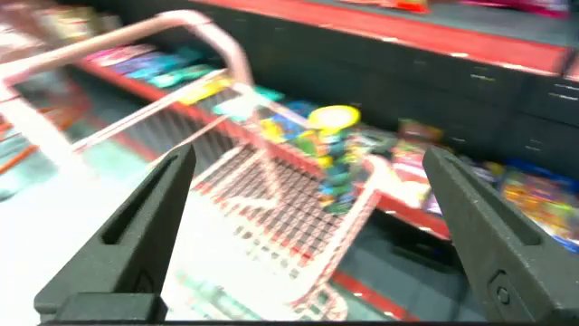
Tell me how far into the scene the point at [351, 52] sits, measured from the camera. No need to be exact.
Its depth is about 913 millimeters.

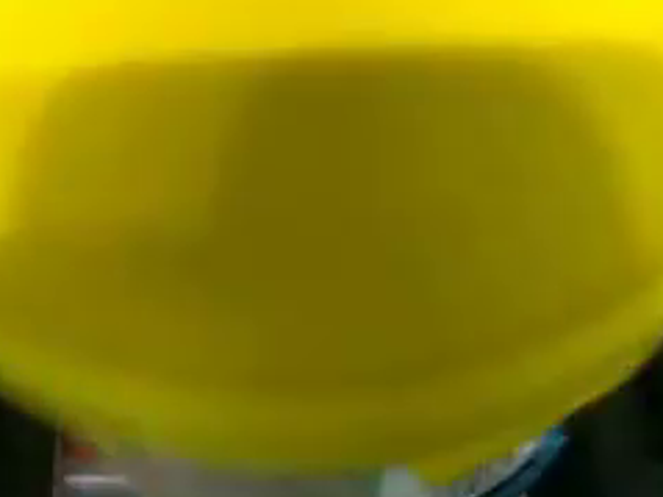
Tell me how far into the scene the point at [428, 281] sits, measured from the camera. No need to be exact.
Its depth is about 51 millimeters.

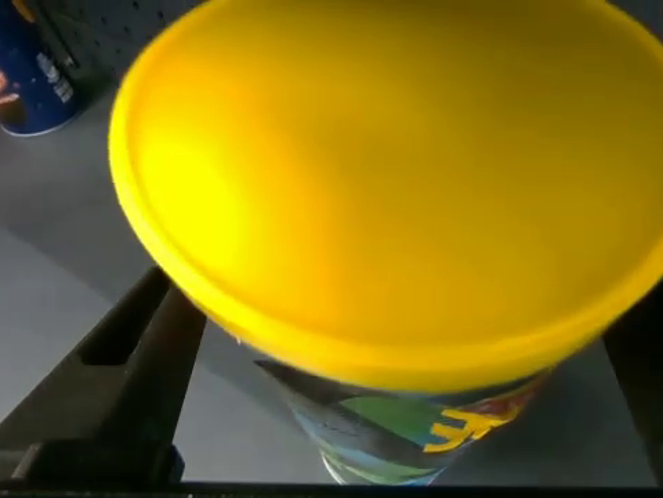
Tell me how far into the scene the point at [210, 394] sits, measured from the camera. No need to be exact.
Its depth is about 240 millimeters.

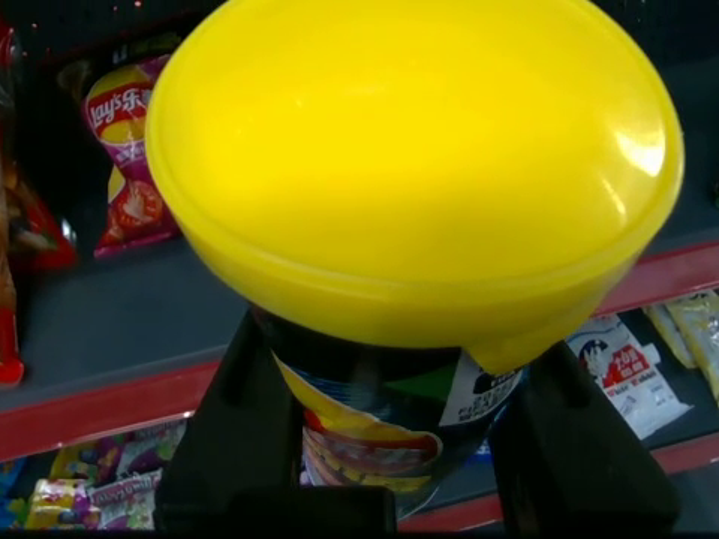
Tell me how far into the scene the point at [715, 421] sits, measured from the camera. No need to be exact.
Its depth is about 690 millimeters.

